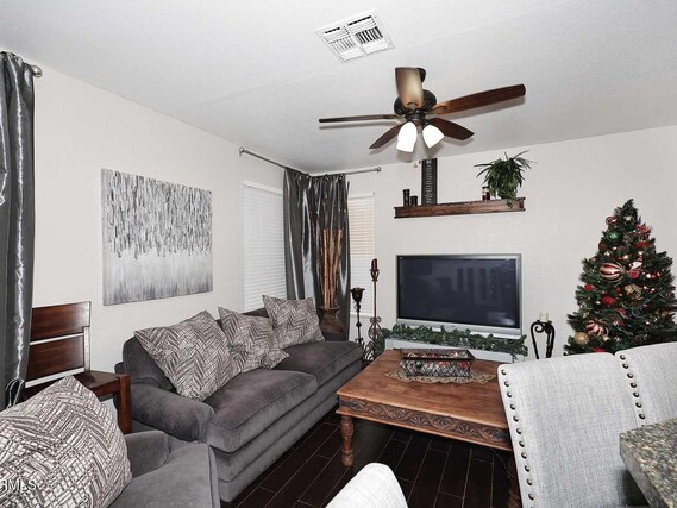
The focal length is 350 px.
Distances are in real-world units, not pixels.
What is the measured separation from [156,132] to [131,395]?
2.02 m

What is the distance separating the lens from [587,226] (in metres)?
3.73

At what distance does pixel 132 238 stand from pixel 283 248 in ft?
6.83

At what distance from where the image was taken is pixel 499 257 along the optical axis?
380cm

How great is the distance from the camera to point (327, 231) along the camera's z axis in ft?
15.6

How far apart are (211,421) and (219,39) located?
6.96ft

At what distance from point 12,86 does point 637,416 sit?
10.4 ft

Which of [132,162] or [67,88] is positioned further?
[132,162]

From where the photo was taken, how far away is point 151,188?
2.78m

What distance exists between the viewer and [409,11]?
172 centimetres

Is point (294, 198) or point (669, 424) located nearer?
point (669, 424)

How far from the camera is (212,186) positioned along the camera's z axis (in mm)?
3414

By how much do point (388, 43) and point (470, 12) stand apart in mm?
435

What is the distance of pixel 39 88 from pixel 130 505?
7.78 feet

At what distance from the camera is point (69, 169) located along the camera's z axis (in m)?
2.27

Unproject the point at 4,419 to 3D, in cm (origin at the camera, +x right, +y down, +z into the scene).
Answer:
(-95, 47, 98)

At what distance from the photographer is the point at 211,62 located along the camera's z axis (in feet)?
6.97

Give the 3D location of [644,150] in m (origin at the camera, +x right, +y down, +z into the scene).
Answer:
(2.98, -1.01, 3.50)

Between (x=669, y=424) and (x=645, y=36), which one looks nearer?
(x=669, y=424)

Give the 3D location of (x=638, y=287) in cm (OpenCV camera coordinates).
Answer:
(255, 29, 306)

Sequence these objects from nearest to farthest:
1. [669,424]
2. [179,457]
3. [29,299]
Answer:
[669,424] < [179,457] < [29,299]

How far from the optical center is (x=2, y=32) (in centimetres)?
181

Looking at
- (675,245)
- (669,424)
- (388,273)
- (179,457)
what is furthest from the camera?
(388,273)
